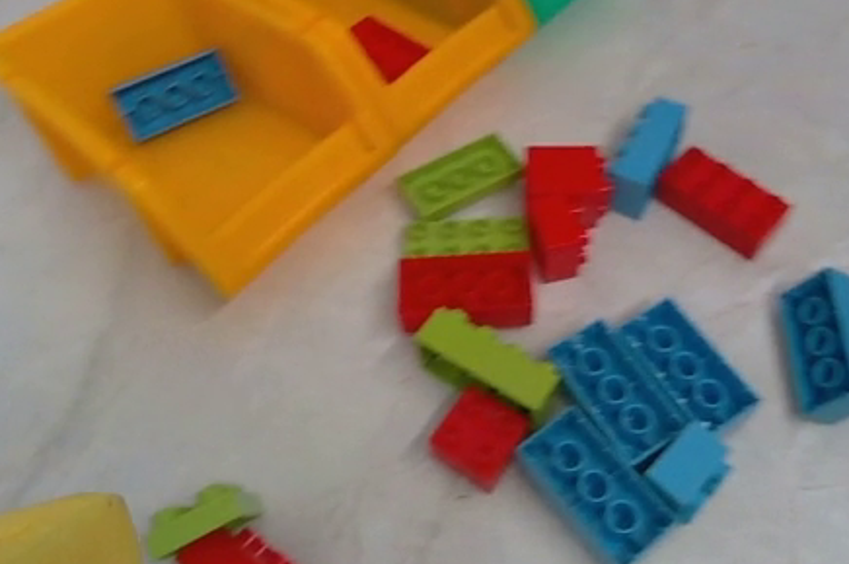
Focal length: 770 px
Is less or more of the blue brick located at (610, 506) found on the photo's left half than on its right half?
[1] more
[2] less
[2]

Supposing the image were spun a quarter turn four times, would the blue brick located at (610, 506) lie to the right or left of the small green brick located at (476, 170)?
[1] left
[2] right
[2]

